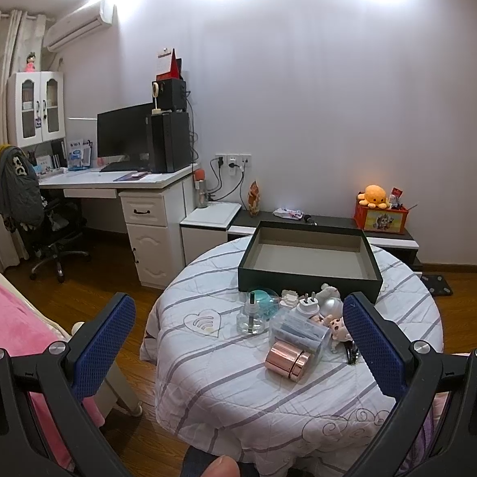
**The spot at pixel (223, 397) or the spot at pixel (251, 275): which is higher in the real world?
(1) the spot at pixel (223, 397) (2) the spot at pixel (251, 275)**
2

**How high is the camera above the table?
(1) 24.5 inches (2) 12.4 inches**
2

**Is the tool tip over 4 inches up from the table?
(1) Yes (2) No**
1

